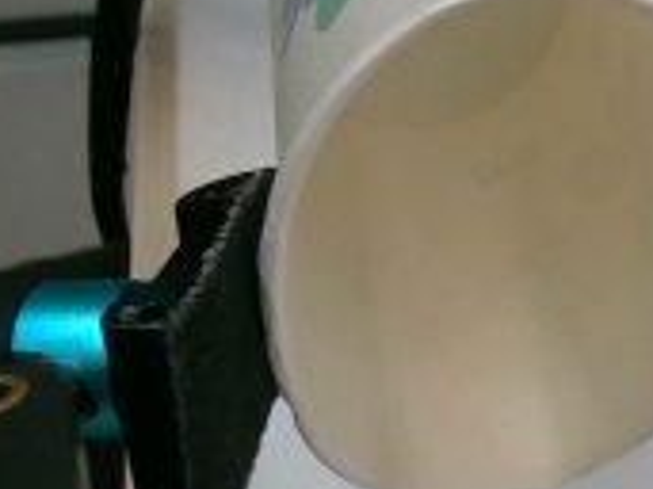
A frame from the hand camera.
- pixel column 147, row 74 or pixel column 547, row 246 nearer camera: pixel column 547, row 246
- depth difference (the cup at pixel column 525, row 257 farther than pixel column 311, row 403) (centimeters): 2.8
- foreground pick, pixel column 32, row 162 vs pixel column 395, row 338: pixel column 395, row 338
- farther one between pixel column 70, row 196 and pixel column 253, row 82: pixel column 70, row 196
